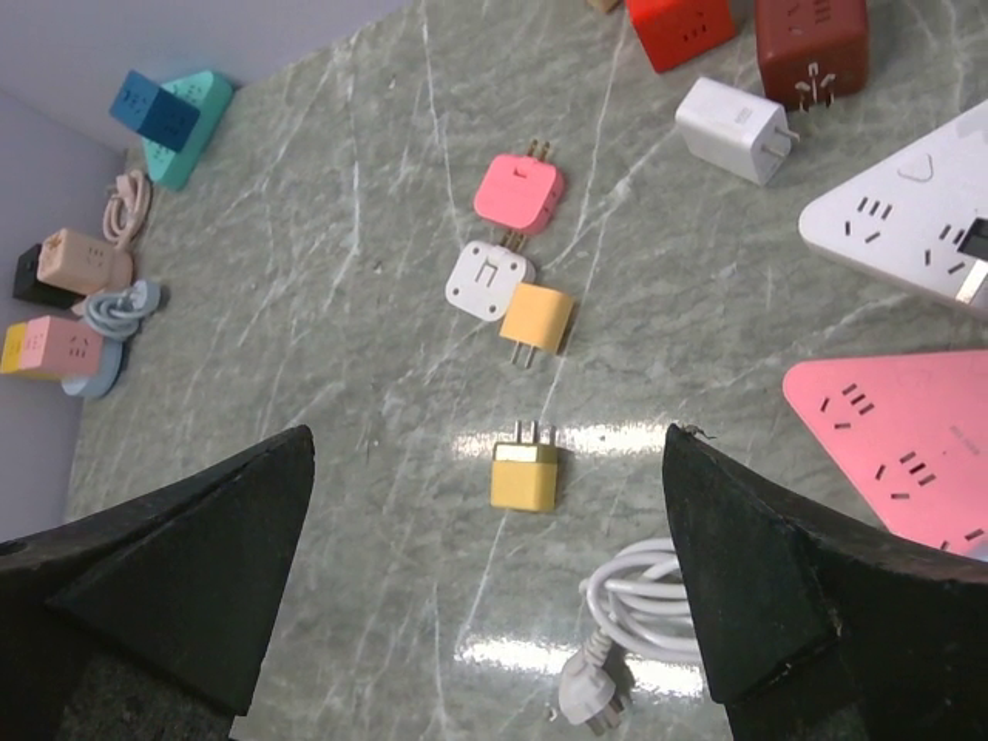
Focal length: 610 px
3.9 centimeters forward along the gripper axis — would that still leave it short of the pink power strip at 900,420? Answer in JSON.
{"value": true}
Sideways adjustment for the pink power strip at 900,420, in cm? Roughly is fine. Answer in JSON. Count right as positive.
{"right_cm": 20}
